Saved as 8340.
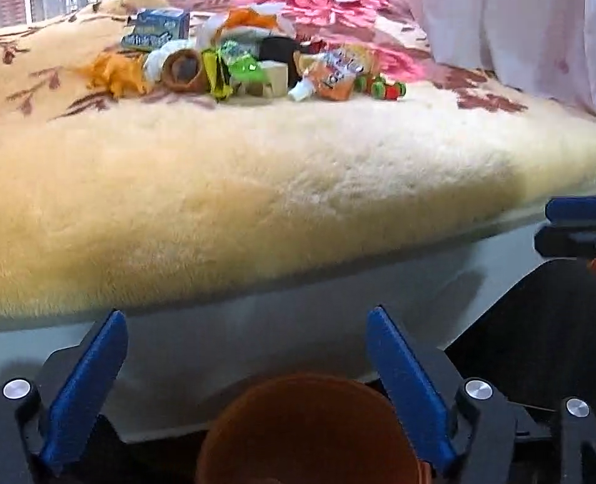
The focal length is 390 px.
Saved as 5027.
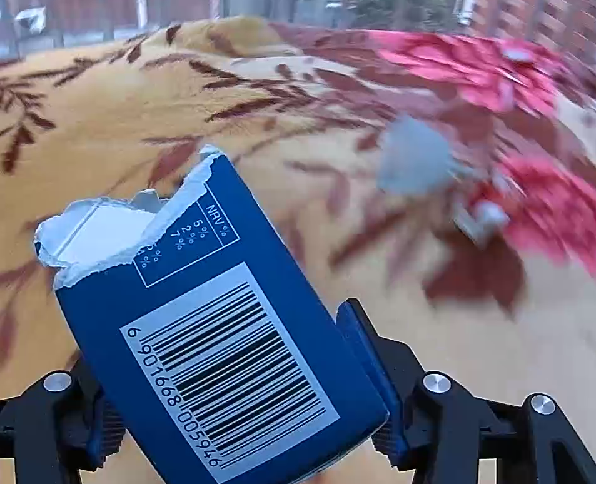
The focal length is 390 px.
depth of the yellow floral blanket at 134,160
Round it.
~30 cm
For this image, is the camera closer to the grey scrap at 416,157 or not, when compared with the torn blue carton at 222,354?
no
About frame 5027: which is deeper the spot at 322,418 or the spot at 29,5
the spot at 29,5
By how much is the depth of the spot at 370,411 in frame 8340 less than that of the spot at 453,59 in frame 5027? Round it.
11 cm
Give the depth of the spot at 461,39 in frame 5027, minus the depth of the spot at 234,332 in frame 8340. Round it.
21 cm
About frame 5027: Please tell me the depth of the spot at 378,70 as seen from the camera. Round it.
~47 cm
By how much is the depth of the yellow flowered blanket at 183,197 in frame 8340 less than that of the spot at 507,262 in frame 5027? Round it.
7 cm
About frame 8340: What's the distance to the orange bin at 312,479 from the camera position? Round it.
~49 cm
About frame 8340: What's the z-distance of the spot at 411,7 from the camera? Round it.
~69 cm
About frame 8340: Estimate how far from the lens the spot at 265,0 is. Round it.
~73 cm
